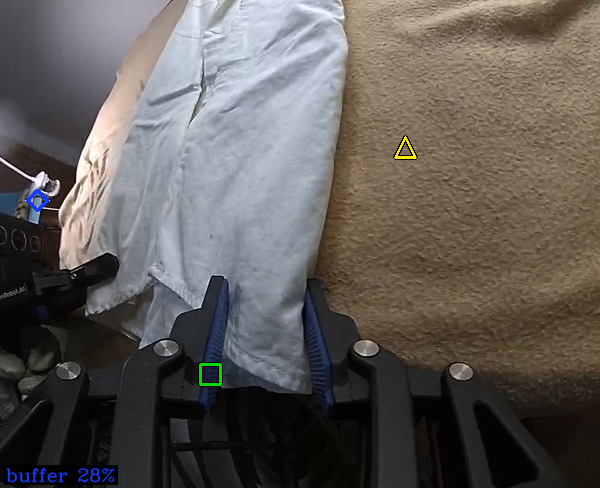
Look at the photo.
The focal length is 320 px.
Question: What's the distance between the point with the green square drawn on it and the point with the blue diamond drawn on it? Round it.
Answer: ~91 centimeters

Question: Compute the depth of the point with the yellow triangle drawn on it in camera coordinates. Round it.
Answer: 12 centimeters.

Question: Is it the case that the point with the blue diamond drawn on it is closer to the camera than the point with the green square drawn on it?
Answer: No

